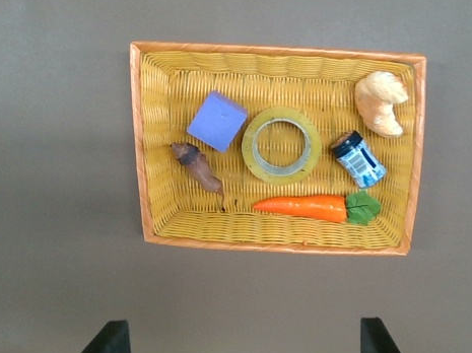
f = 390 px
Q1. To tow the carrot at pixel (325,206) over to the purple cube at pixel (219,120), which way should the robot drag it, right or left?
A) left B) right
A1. A

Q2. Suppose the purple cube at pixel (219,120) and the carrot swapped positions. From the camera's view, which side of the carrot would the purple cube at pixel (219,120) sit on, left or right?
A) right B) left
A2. A

